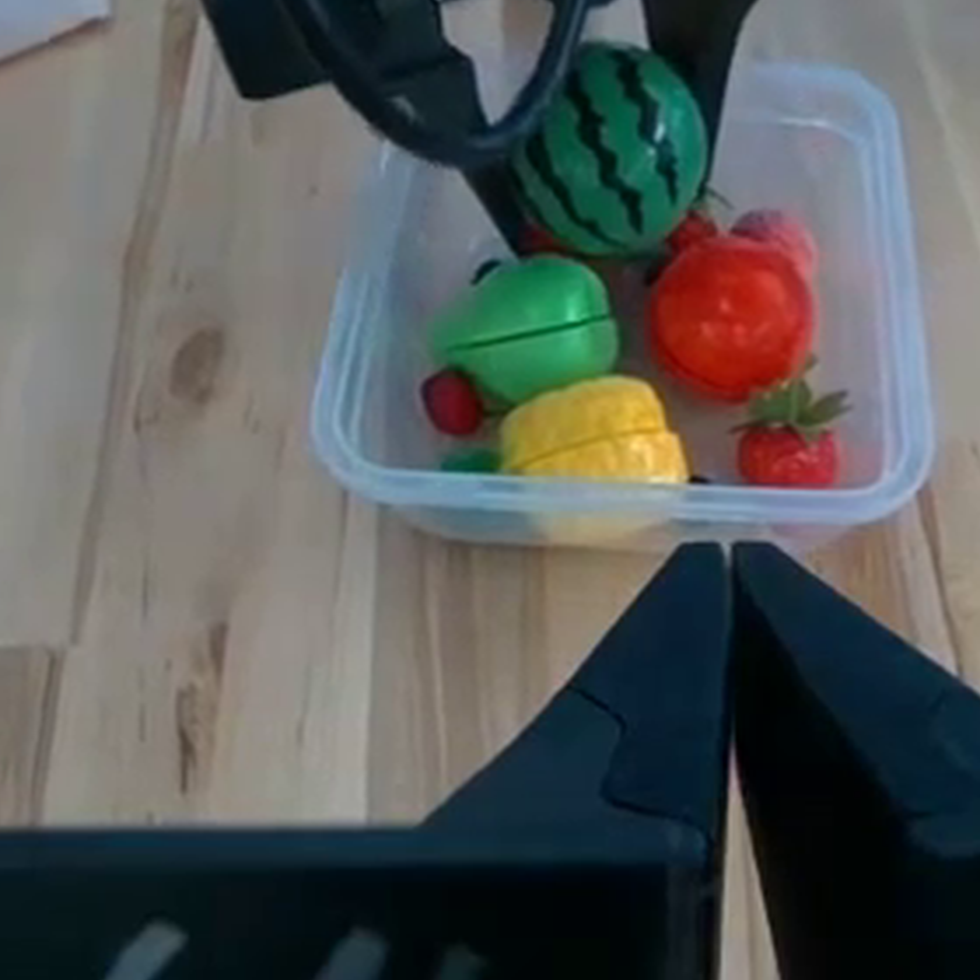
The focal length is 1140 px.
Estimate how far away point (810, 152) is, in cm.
39.6
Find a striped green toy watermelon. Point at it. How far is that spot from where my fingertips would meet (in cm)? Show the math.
Where the fingertips would meet: pixel (732, 590), depth ≈ 10.9 cm
Striped green toy watermelon: pixel (610, 152), depth ≈ 32.3 cm
Forward = object depth - fingertip depth = 32.3 - 10.9 = 21.4 cm
Right of the fingertips ≈ -1.4 cm
Down from the fingertips ≈ -8.8 cm
Distance = √(forward² + right² + down²) = √(21.4² + (-1.4)² + (-8.8)²) = 23.2 cm
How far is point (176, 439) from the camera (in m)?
0.381
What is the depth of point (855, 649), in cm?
8.1
